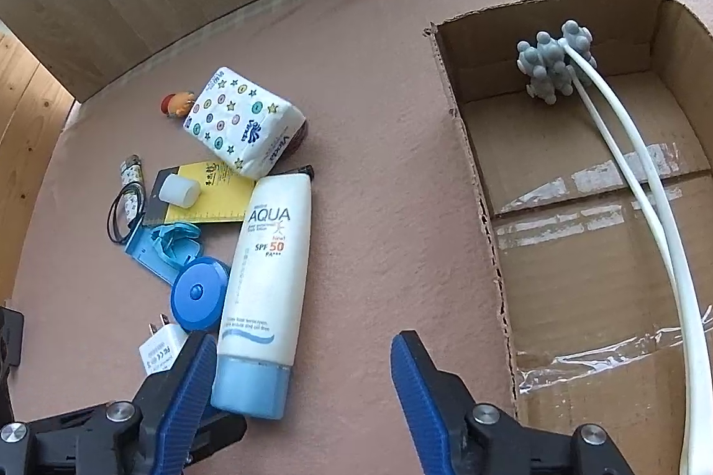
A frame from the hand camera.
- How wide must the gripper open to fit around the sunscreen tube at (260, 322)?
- 4 centimetres
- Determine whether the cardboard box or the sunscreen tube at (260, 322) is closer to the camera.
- the cardboard box
